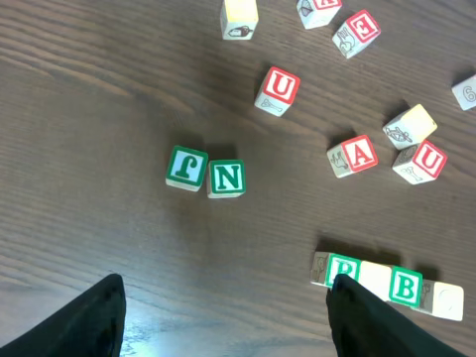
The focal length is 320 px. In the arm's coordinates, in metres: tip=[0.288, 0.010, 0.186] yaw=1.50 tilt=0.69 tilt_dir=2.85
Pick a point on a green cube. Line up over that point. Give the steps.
Green cube: pixel (227, 178)
Spot straight below the gripper: (183, 262)
Offset right in the picture ≈ 0.033 m
Offset up in the picture ≈ 0.072 m
Picture right, in the arm's axes = (cos(yaw), sin(yaw)) = (cos(1.50), sin(1.50)) = (0.071, 0.997)
Picture up, in the arm's axes = (-sin(yaw), cos(yaw)) = (-0.997, 0.071)
Move = offset right × picture right + offset up × picture up = 0.033 × (0.071, 0.997) + 0.072 × (-0.997, 0.071) = (-0.069, 0.038) m
Target = tip + move = (0.288, 0.010) + (-0.069, 0.038) = (0.219, 0.048) m
Length of the move = √((-0.069)² + 0.038²) = 0.079 m
Lined up before moving (within 0.02 m)? 0.079 ≥ 0.02, so no
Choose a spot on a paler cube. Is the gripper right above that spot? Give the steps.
Paler cube: pixel (413, 125)
Spot straight below the gripper: (183, 262)
Offset right in the picture ≈ 0.215 m
Offset up in the picture ≈ 0.131 m
Picture right, in the arm's axes = (cos(yaw), sin(yaw)) = (cos(1.50), sin(1.50)) = (0.071, 0.997)
Picture up, in the arm's axes = (-sin(yaw), cos(yaw)) = (-0.997, 0.071)
Move = offset right × picture right + offset up × picture up = 0.215 × (0.071, 0.997) + 0.131 × (-0.997, 0.071) = (-0.115, 0.224) m
Target = tip + move = (0.288, 0.010) + (-0.115, 0.224) = (0.173, 0.234) m
Length of the move = √((-0.115)² + 0.224²) = 0.252 m
Lined up (within 0.02 m)? 0.252 ≥ 0.02, so no
